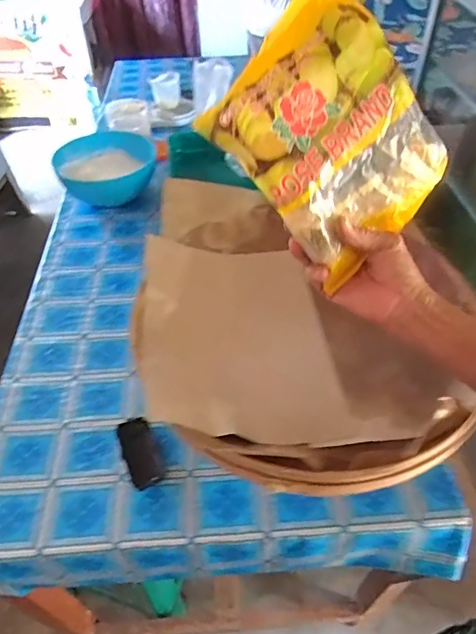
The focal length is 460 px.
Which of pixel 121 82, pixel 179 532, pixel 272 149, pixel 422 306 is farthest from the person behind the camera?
pixel 121 82

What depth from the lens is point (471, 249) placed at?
1.326 metres

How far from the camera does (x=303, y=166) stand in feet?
1.258

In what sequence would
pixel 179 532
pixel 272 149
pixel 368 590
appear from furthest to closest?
pixel 368 590 → pixel 179 532 → pixel 272 149

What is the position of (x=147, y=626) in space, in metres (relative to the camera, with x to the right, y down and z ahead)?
(-0.199, 0.683, 0.990)

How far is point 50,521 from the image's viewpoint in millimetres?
605

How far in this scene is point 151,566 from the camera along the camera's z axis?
2.066ft

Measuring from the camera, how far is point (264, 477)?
1.654ft

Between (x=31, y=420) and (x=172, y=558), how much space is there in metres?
0.305

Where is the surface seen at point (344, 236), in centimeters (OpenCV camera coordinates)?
(9.8, -7.5, 42.9)

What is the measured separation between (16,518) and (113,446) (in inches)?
6.03

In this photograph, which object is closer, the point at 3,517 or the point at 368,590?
the point at 3,517

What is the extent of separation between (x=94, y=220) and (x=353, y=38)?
832 millimetres

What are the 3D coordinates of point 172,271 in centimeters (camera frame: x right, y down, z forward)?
(-10.3, -7.1, 72.0)

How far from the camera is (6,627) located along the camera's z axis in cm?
111.5

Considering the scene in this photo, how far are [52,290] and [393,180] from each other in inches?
28.46

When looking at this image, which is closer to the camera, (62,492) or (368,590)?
(62,492)

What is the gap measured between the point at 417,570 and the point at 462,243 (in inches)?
37.63

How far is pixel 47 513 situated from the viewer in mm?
613

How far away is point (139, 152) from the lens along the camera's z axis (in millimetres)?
1162

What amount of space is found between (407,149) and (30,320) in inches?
28.59

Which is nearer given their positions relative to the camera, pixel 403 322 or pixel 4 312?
pixel 403 322

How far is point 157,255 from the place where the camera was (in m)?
0.709
